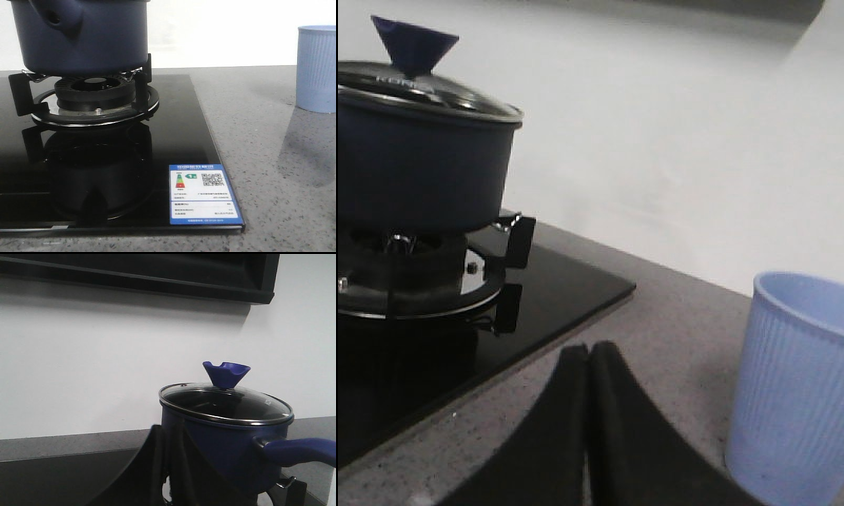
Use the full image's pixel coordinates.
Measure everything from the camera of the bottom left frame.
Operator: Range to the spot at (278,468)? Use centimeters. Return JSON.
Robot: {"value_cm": 27.8}
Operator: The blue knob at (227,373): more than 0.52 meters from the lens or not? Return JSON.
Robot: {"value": false}
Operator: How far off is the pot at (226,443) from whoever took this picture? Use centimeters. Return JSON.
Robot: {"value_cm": 26.4}
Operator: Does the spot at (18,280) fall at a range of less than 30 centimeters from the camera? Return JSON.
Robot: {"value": false}
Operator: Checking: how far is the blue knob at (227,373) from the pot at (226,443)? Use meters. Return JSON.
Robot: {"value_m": 0.086}
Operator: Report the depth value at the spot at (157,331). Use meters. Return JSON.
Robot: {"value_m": 0.577}
